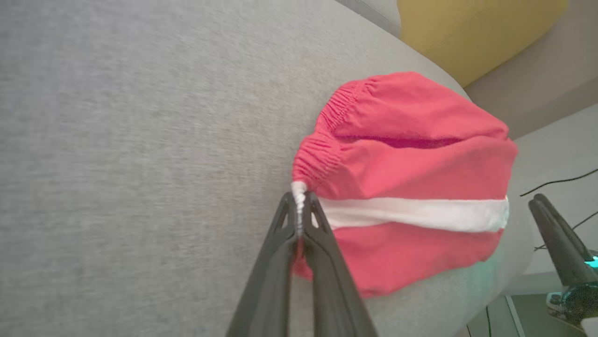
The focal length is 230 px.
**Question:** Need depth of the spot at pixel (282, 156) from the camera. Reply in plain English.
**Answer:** Looks like 15.9 cm.

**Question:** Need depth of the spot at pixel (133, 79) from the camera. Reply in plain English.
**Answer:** Looks like 12.4 cm.

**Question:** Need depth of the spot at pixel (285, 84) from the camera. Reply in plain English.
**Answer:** Looks like 18.5 cm.

